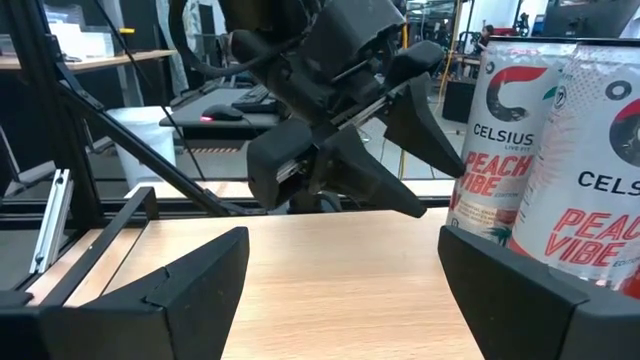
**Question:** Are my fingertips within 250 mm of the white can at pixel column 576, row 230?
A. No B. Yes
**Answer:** B

